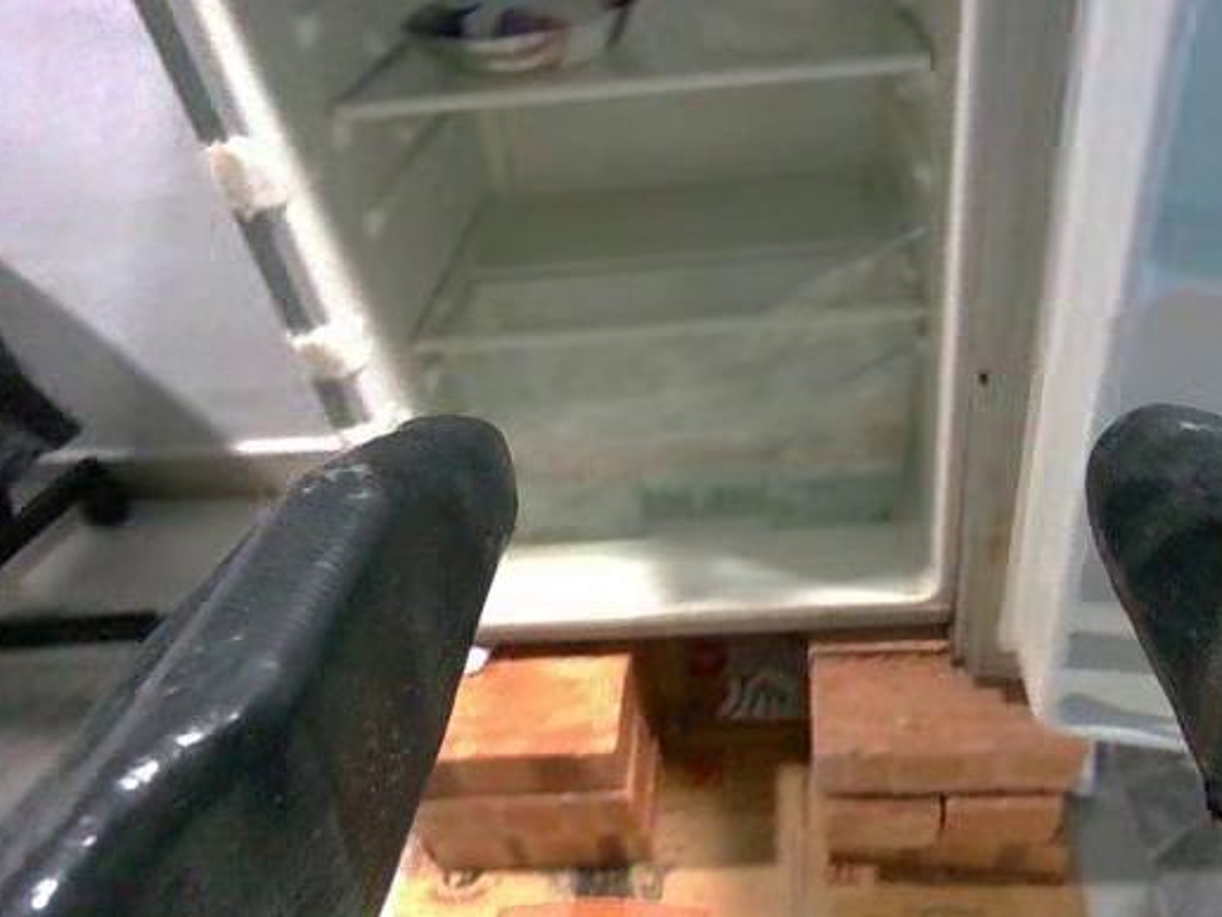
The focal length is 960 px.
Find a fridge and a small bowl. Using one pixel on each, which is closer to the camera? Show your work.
Fridge: at (965, 122), depth ~ 51.8 cm
Small bowl: at (548, 20), depth ~ 61.2 cm
Depths: 51.8 < 61.2
Closer to the camera: fridge
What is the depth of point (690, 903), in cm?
84.5
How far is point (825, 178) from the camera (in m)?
0.90
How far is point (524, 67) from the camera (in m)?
0.61
